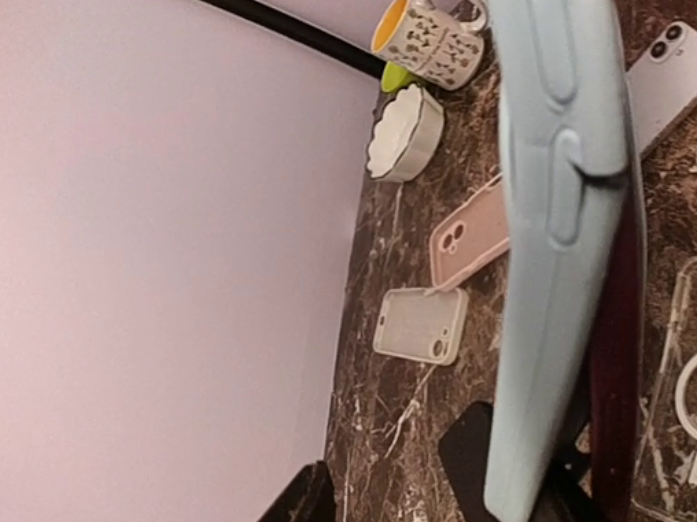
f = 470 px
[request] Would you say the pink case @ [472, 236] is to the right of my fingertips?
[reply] yes
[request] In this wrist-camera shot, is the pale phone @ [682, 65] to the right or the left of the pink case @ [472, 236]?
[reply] right
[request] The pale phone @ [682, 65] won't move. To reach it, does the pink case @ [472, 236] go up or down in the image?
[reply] up
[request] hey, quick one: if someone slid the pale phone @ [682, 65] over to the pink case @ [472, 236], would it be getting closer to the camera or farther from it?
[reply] farther
